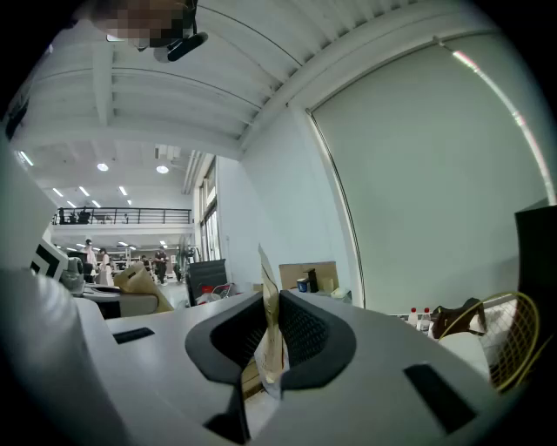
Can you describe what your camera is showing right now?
A fisheye view of a bright, high-ceilinged indoor workspace, with black gripper fingers around a thin, upright pale item in front of a white tabletop.
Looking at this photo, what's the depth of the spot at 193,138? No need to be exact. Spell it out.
one thousand three hundred thirty-three millimetres
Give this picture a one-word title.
Workspace
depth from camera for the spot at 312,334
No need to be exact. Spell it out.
sixty-four millimetres
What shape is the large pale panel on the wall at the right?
It looks like a big rectangle, with its edges bent into curves by the wide lens.
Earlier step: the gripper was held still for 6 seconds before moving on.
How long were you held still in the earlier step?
6 seconds
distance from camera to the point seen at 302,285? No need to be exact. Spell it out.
nine hundred three millimetres
